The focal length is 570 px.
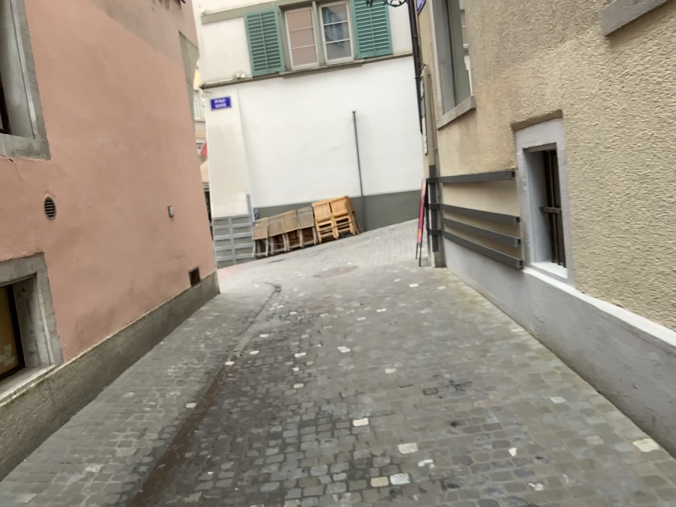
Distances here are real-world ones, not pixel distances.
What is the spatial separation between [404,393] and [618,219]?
1.71 metres

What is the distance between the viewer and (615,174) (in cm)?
286

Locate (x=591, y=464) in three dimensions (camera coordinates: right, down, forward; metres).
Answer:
(1.19, 0.97, 2.59)

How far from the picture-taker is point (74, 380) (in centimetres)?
411

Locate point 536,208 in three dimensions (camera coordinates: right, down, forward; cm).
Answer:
(155, -34, 430)

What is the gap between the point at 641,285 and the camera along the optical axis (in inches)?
105

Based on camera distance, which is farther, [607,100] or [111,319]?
[111,319]

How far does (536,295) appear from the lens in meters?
4.13

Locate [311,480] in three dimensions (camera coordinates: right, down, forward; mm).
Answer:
(-103, 1130, 2822)

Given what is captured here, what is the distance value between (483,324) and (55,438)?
11.2 feet

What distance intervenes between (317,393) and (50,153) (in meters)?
2.62

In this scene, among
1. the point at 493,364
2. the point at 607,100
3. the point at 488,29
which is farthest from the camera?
the point at 488,29

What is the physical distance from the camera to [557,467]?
2.61 m

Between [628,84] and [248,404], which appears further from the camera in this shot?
[248,404]

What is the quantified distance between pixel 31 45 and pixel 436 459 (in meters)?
3.89

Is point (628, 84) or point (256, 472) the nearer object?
point (628, 84)

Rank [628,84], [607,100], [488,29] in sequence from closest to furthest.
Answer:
[628,84] < [607,100] < [488,29]

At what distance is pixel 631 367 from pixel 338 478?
154 cm

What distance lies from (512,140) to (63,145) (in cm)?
355

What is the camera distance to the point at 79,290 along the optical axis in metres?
4.44

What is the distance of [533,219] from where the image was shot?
4.33m

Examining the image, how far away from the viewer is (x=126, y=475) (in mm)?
3162

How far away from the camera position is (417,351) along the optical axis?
4.54 m
